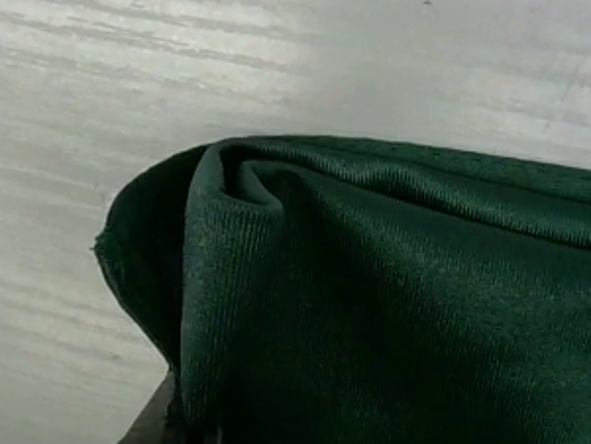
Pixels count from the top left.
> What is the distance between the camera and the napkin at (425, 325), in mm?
Approx. 147 millimetres
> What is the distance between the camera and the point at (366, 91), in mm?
Approx. 146 millimetres
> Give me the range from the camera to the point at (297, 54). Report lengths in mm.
Approx. 145 millimetres
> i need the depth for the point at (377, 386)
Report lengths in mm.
Approx. 155 millimetres
